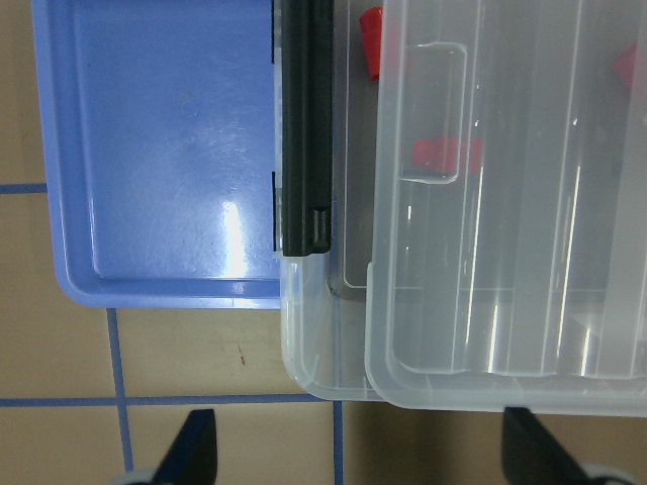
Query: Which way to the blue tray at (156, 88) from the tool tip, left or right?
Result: Left.
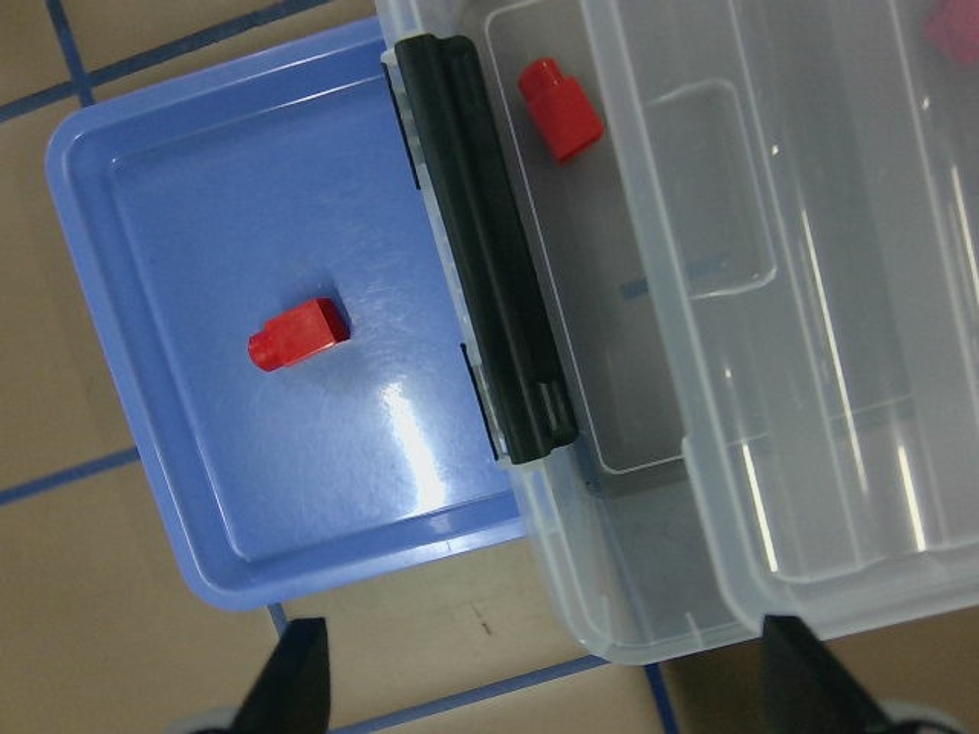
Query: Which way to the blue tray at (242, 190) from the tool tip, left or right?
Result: Left.
